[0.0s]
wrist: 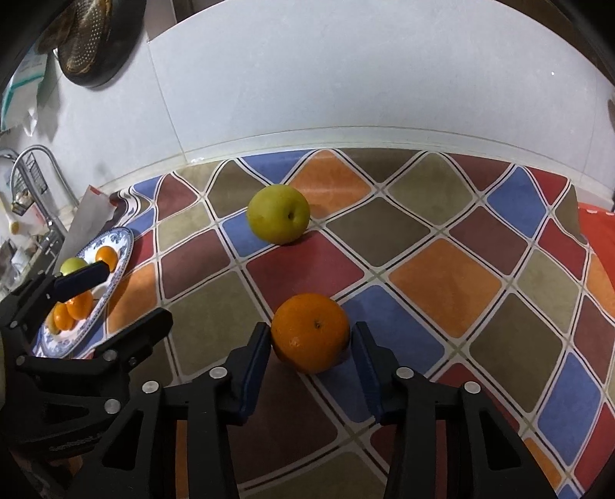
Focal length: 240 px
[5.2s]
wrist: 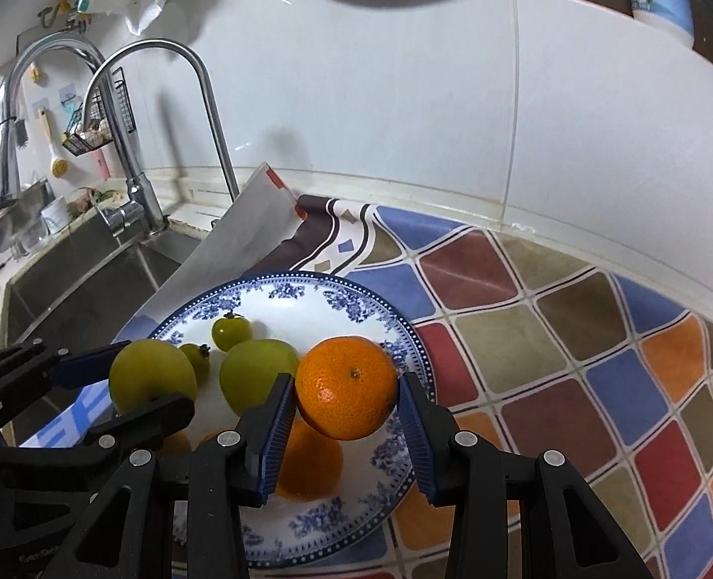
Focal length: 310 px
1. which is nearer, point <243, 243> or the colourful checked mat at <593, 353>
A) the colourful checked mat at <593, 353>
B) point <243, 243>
A
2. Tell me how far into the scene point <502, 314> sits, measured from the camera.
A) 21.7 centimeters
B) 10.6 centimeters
A
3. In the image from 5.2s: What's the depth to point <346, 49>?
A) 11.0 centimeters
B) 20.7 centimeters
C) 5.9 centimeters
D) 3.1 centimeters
B
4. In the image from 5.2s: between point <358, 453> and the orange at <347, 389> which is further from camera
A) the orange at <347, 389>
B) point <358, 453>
B
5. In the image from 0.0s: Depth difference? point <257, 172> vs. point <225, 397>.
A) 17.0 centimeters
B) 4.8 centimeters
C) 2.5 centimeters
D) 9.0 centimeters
A
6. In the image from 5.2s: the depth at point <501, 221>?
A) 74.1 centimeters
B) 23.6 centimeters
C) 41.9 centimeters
B
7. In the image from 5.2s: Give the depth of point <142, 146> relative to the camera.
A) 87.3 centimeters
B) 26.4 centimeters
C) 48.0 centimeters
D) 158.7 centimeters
C
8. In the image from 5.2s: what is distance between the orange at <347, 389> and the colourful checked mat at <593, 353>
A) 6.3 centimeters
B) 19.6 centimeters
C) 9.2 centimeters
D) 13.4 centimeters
B
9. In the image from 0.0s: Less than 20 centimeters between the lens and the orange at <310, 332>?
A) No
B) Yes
B
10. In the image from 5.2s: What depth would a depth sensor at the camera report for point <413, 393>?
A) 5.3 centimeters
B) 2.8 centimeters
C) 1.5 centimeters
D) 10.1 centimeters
D
